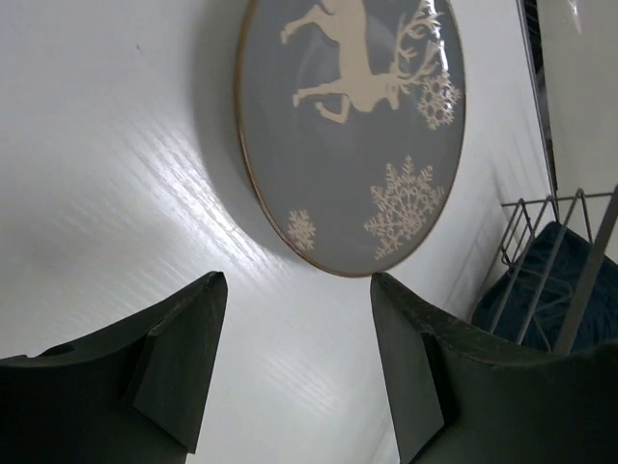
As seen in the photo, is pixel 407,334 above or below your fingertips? below
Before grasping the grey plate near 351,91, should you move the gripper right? yes
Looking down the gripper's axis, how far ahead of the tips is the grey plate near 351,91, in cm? around 13.6 cm
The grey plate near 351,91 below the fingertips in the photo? no
